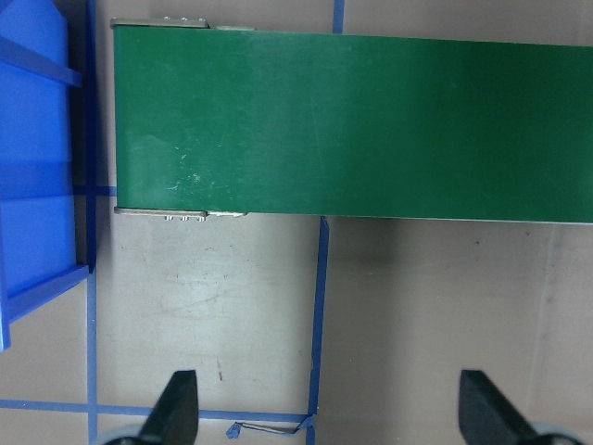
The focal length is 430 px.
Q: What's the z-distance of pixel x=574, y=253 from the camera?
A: Somewhere near 0.453 metres.
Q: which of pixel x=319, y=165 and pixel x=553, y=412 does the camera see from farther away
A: Pixel x=553, y=412 is more distant.
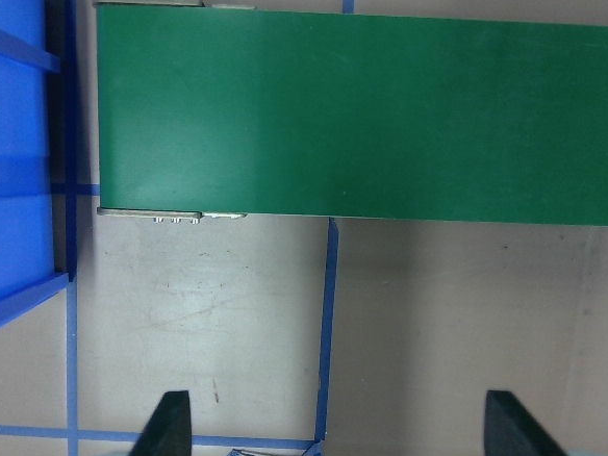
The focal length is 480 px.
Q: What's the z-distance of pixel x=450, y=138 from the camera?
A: Somewhere near 0.367 metres.
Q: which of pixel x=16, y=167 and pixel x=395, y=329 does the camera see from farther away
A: Pixel x=395, y=329 is more distant.
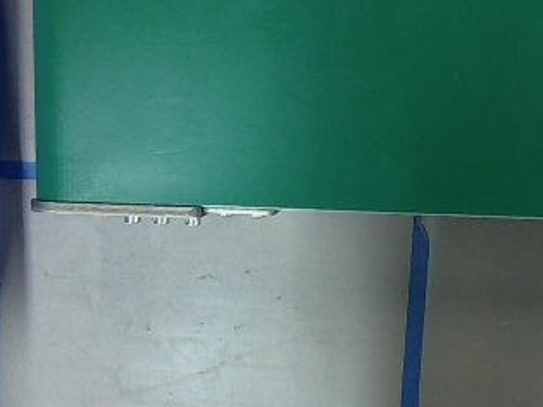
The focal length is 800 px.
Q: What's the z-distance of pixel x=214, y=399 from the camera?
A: Somewhere near 0.462 metres.
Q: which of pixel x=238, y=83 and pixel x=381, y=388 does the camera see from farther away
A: Pixel x=381, y=388 is more distant.
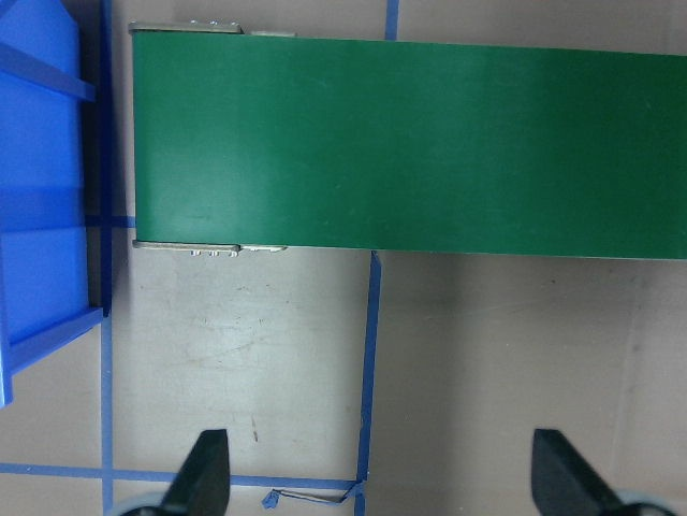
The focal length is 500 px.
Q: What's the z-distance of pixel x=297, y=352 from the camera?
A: Somewhere near 0.456 metres.
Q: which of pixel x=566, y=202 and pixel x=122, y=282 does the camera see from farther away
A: Pixel x=122, y=282 is more distant.
